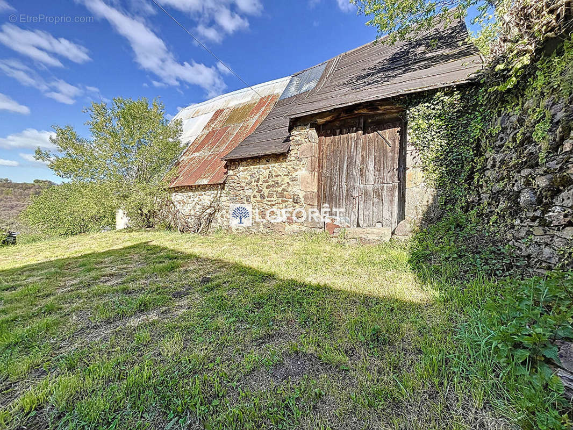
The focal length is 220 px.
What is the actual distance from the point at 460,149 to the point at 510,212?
1.41 metres

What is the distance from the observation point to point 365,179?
473cm

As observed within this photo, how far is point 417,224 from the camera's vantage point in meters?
3.79

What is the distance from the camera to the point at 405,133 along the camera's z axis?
4.26m

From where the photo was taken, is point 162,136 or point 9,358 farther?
point 162,136

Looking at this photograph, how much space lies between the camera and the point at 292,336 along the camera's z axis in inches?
70.1

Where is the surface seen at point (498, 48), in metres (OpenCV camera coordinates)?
(2.51, -1.98, 2.58)

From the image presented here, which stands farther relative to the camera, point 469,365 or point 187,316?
point 187,316

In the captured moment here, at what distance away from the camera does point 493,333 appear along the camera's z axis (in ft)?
4.71

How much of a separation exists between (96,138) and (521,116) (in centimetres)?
1046

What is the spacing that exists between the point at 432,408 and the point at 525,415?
14.9 inches

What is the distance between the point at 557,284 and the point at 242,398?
2301 mm

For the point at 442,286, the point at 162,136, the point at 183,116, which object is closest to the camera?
the point at 442,286

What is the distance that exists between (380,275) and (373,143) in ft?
9.74

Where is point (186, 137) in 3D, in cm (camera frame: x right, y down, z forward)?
(-452, -350, 982)

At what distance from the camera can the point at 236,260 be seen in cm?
383

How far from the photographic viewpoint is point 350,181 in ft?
16.1

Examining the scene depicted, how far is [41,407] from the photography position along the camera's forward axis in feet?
4.02

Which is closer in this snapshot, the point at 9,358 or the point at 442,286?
the point at 9,358

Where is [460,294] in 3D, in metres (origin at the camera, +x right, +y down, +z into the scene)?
(1.64, 0.75, 2.05)

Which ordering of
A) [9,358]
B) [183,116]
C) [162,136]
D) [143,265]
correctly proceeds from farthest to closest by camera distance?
[183,116] → [162,136] → [143,265] → [9,358]

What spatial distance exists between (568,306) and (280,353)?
191cm

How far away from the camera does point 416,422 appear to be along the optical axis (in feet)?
3.52
